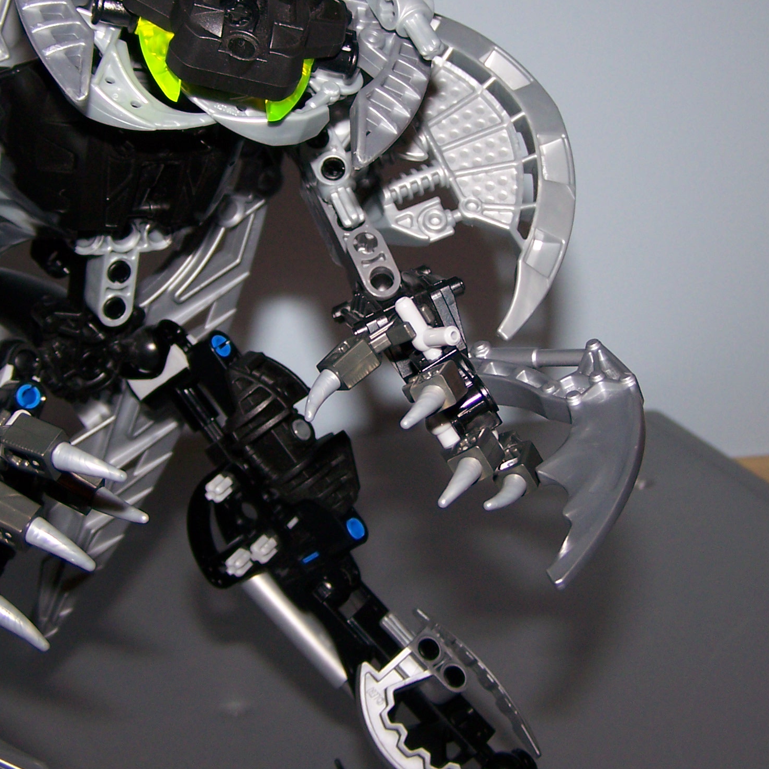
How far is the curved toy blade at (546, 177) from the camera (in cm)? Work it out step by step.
Opposite edges: (435, 17), (538, 307)
True size ≈ 6.3 cm
Size in pixels = sqrt((538 - 435)^2 + (307 - 17)^2) = 308 px
Focal length ≈ 1630 px
Depth = focal length * true size / size in pixels = 1630 * 6.3 / 308 = 33.3 cm
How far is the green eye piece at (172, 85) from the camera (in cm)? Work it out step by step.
Opposite edges: (134, 30), (311, 74)
True size ≈ 3.3 cm
Size in pixels = sqrt((311 - 134)^2 + (74 - 30)^2) = 182 px
Depth = focal length * true size / size in pixels = 1630 * 3.3 / 182 = 29.6 cm
